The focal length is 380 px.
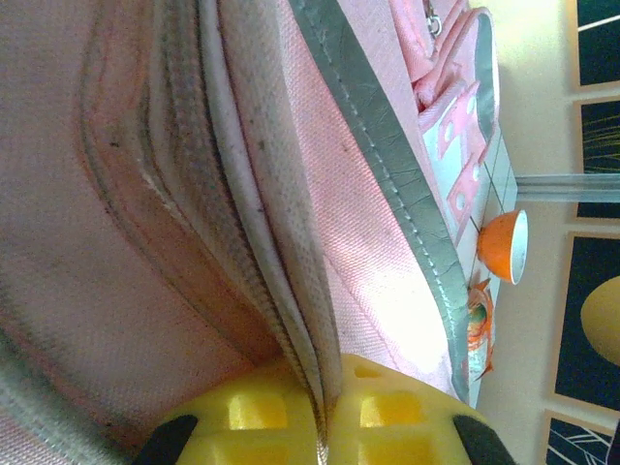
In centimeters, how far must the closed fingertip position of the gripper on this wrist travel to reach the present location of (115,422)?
5.2

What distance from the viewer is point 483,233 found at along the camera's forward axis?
0.599 metres

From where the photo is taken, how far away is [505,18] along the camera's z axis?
51.4 centimetres

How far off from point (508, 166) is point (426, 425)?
2.558 feet

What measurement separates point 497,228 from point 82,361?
59.9 cm

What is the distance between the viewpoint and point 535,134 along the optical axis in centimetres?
70.2

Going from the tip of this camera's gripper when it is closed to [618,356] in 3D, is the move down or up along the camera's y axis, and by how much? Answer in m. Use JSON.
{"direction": "down", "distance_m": 0.178}

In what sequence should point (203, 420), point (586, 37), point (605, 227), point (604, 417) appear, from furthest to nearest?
point (605, 227), point (604, 417), point (586, 37), point (203, 420)

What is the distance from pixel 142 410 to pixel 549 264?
85.5cm

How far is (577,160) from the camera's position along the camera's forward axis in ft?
2.413

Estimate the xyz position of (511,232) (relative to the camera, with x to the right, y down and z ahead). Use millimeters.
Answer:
(297, -3, 557)

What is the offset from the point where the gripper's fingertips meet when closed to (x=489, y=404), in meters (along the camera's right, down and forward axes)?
(0.343, 0.288, 0.627)

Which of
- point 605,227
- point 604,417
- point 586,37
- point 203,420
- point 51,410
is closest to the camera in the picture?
point 203,420

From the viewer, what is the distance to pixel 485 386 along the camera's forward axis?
735 mm

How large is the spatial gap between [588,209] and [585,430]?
16.41 inches

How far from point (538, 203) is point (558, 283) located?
0.182 meters

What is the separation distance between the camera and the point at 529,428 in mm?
677

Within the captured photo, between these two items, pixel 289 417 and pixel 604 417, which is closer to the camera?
pixel 289 417

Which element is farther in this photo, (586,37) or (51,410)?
(586,37)

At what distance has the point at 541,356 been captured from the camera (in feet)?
2.337

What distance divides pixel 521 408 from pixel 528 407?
1.1 cm

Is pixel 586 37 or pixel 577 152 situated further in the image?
pixel 577 152

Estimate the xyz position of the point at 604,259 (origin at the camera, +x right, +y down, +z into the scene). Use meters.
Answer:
(0.569, 0.047, 0.726)

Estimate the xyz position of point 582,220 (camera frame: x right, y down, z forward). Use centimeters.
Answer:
(55.8, -2.9, 77.2)

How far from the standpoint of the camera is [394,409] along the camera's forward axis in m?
0.071

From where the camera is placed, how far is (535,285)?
2.517 feet

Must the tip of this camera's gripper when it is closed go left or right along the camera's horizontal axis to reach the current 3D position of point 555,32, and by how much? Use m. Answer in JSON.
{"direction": "right", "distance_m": 0.334}
